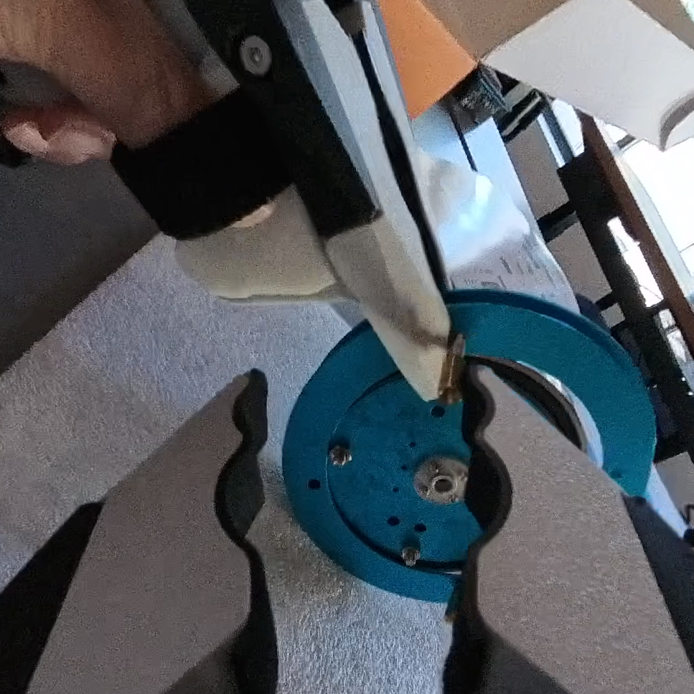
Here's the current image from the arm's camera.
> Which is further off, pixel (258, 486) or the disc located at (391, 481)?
The disc located at (391, 481)
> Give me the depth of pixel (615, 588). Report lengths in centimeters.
7.2 centimeters
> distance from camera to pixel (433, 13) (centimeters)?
39.0 centimeters
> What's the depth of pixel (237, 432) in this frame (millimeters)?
108 millimeters
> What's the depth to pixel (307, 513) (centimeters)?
19.8 centimeters
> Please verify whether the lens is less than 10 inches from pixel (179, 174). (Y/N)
Y
